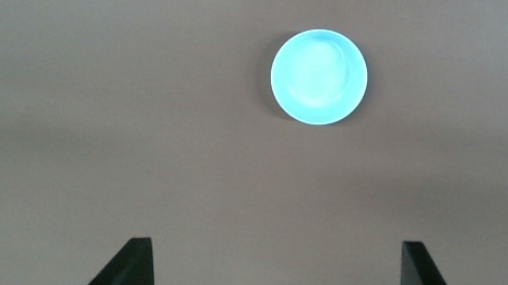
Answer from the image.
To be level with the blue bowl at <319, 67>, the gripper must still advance 40.9 centimetres.
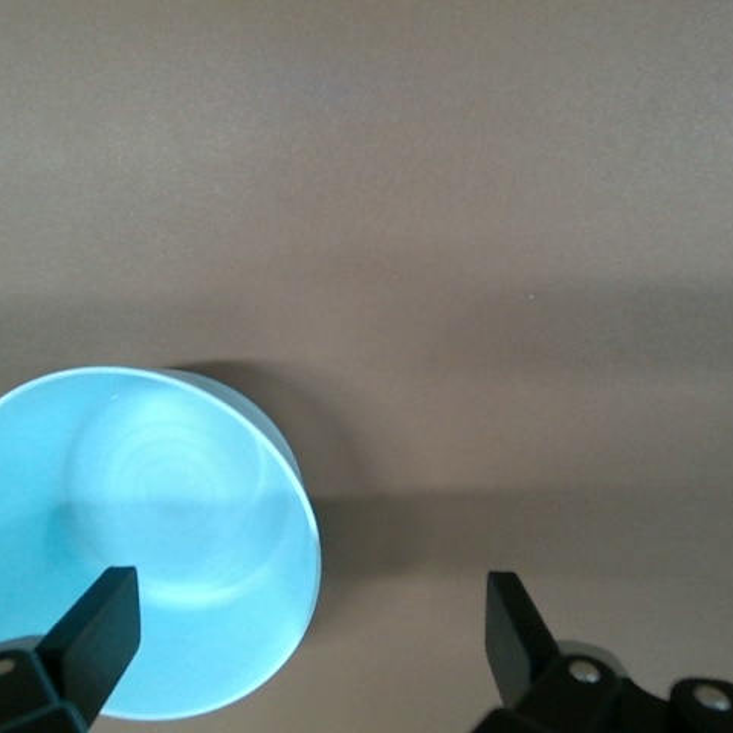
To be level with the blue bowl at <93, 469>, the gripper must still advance 5.8 centimetres.
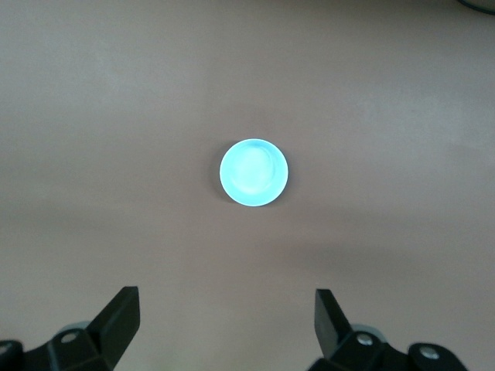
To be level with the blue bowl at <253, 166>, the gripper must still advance 41.0 centimetres.
